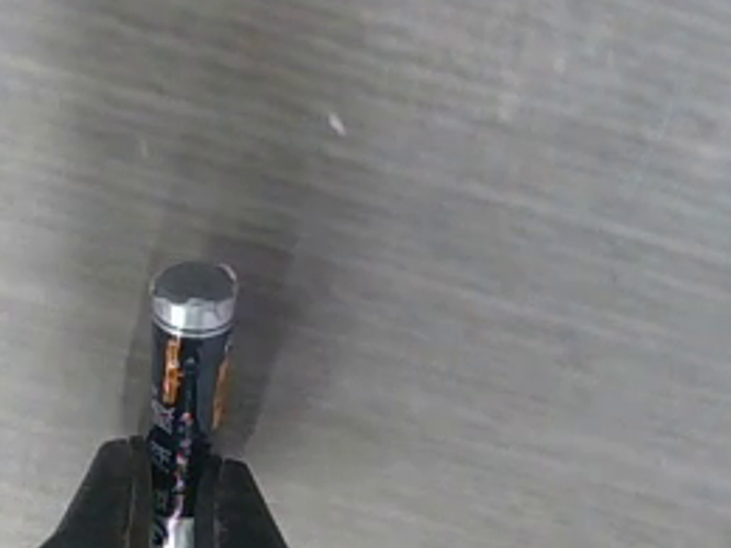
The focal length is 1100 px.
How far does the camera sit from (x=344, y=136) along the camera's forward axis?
0.13 metres

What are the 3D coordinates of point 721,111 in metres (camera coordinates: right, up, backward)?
(0.039, 0.018, -0.130)

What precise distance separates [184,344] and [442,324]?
3.6cm

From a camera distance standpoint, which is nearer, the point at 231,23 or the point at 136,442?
the point at 231,23

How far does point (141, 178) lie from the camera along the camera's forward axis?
0.13 metres

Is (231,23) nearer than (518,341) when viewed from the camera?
Yes

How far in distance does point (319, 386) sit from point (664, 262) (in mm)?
45

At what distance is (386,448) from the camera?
0.15m

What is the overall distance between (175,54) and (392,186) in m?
0.03

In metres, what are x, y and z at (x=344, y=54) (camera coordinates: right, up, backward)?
(-0.003, 0.024, -0.124)

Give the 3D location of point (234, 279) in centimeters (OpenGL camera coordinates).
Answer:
(-1.5, -0.1, -12.7)

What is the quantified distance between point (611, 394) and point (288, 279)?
0.04 m

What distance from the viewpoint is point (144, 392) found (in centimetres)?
14.6

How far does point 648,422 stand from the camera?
15.2cm

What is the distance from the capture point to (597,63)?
12.7 centimetres

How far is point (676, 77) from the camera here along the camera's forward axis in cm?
12.8

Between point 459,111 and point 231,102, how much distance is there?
2.6 centimetres

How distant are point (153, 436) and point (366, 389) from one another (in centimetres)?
3.0

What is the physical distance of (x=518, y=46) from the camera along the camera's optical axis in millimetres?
125

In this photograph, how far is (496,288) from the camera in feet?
0.46
